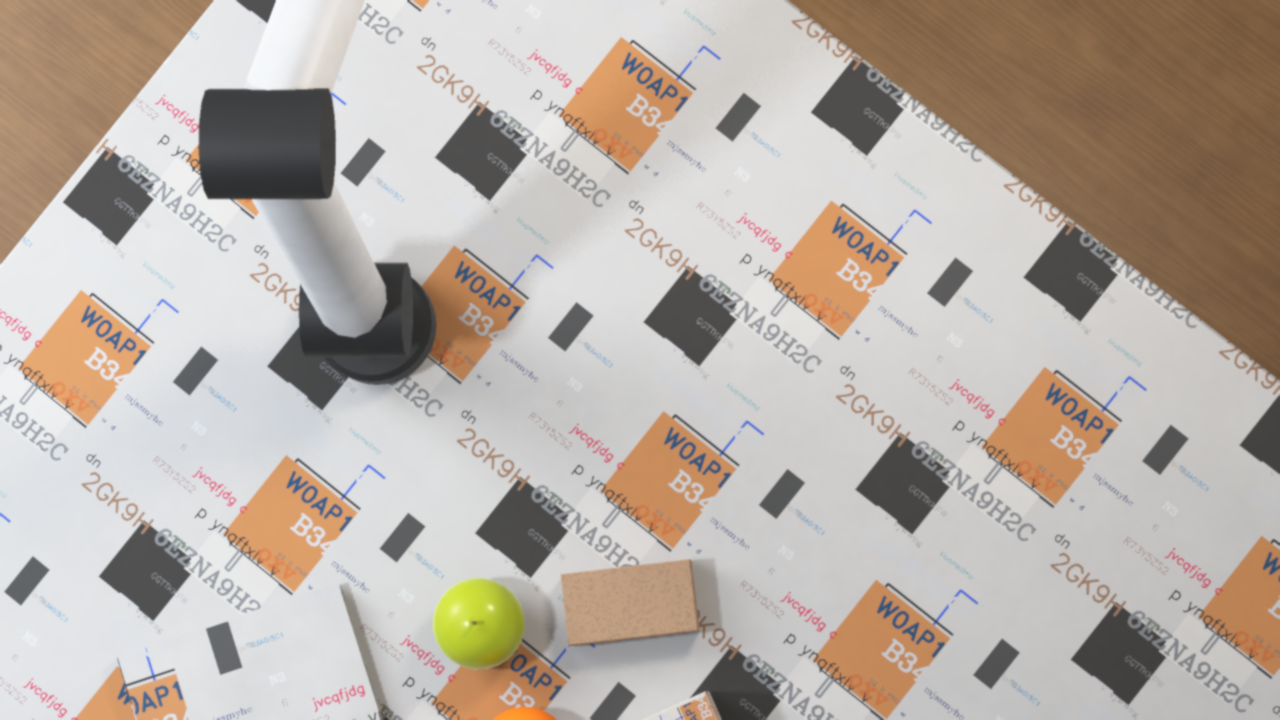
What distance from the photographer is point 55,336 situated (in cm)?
234.4

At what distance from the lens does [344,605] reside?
7.552 ft

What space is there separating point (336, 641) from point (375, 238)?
0.274 meters

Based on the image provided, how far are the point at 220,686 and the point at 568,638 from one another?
236 millimetres

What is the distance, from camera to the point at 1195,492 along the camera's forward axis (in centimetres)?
229.0

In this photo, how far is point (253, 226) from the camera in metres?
2.343

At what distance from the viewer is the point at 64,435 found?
7.668 ft

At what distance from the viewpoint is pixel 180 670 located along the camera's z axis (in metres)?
2.304

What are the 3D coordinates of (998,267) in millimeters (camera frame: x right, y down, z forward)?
(240, -62, 2311)

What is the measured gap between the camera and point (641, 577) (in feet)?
7.482

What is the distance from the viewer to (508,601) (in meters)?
2.266

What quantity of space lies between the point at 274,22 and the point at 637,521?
541 mm

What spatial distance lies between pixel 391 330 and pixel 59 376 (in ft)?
0.911

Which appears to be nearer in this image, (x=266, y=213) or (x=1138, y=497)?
(x=266, y=213)

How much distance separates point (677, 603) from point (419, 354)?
0.782 feet

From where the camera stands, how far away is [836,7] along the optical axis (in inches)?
117.09

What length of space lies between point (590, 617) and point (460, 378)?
18.6cm

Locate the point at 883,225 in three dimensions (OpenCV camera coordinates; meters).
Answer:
(0.164, -0.090, 2.318)

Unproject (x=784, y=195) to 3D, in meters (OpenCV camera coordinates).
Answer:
(0.097, -0.111, 2.324)

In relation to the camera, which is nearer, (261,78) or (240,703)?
(261,78)

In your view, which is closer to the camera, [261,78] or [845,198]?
[261,78]
